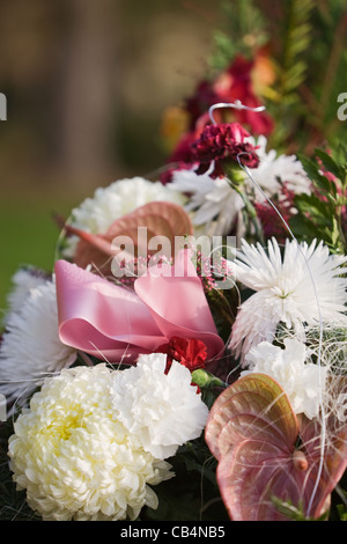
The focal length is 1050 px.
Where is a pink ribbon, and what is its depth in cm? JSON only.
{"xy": [133, 311], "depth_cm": 91.3}
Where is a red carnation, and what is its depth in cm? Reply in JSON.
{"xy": [223, 147], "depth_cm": 94.9}
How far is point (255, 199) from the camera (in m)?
1.01
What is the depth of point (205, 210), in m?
1.03
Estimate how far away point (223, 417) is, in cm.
81.2
